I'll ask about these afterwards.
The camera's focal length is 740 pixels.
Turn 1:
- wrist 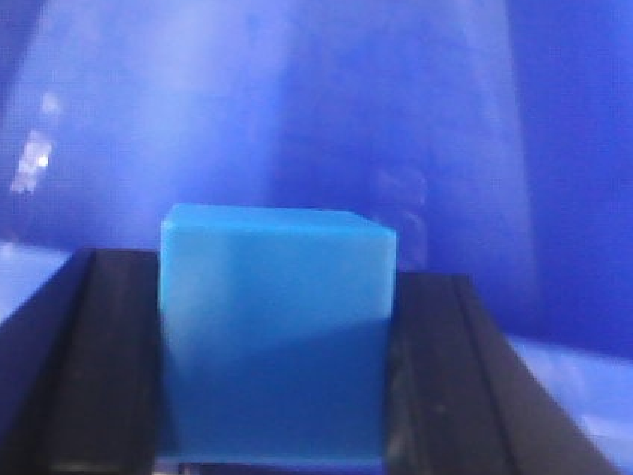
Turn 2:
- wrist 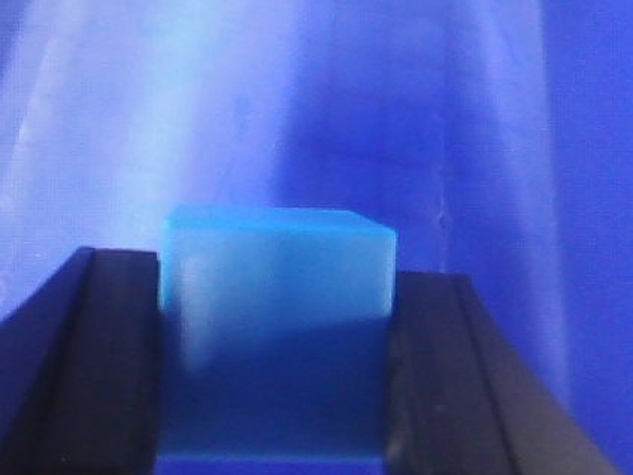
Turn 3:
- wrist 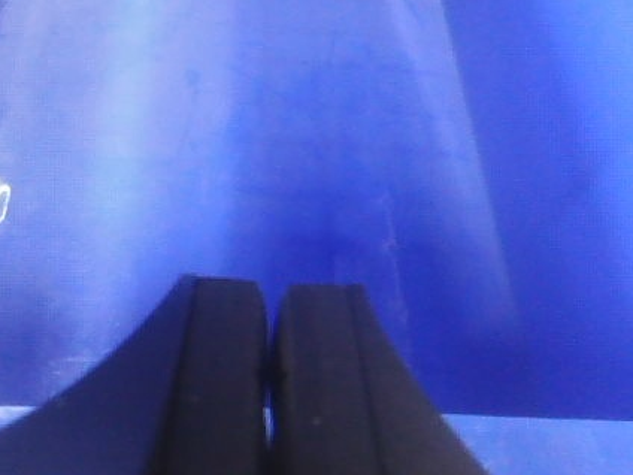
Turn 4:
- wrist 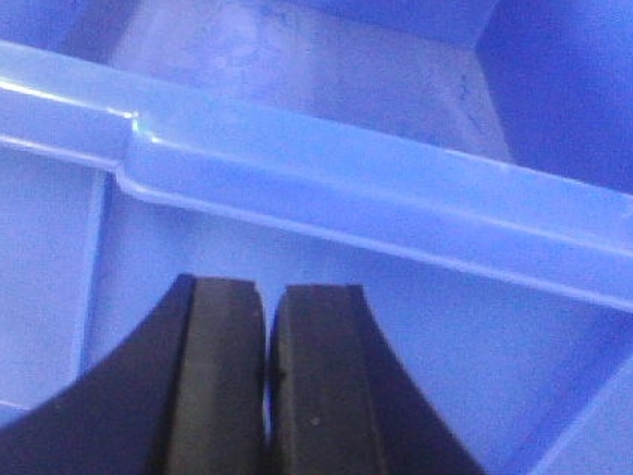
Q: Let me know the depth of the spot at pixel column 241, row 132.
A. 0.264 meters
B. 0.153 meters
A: B
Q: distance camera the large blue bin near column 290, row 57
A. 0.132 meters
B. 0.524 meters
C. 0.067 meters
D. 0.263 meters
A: B
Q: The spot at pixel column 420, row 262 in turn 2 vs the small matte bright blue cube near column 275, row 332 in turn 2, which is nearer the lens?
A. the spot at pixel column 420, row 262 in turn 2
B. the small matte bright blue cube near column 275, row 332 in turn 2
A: B
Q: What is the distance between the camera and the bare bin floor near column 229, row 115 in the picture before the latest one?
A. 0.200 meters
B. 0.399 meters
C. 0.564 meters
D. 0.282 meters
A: B
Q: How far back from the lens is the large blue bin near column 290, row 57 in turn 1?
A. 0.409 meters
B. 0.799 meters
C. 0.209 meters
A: A
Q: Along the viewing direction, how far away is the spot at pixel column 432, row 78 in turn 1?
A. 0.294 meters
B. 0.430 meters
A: B
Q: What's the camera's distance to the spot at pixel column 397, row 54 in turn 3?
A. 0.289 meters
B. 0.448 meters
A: B
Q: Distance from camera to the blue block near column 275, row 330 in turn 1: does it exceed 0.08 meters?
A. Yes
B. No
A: A
